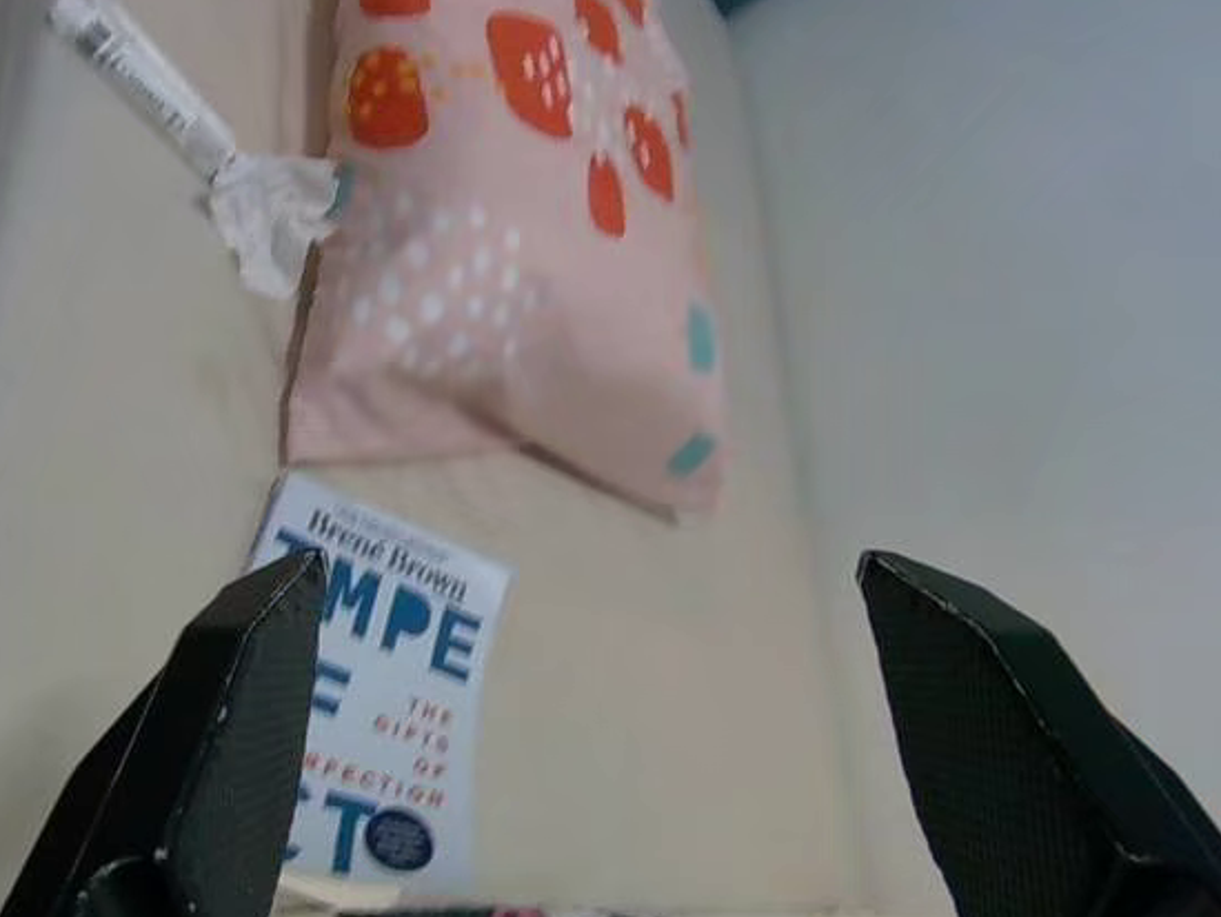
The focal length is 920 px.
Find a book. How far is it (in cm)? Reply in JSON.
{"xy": [376, 702], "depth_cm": 48.9}
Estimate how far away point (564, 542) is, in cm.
70.1
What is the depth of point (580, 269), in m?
0.596
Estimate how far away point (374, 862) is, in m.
0.434
